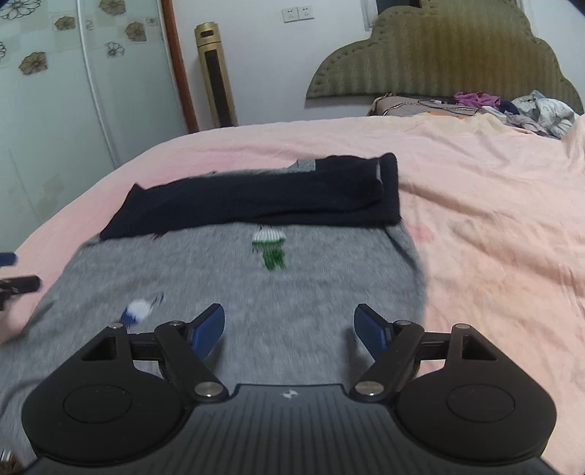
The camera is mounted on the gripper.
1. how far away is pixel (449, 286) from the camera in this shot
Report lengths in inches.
Somewhere near 6.8 in.
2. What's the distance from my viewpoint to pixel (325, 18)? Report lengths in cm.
The camera is 114.2 cm from pixel (325, 18).
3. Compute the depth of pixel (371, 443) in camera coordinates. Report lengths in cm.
Somewhere near 3.9 cm.
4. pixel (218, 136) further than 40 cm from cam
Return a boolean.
true
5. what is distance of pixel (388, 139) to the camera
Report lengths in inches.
About 19.1 in.
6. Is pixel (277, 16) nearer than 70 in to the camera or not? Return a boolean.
true
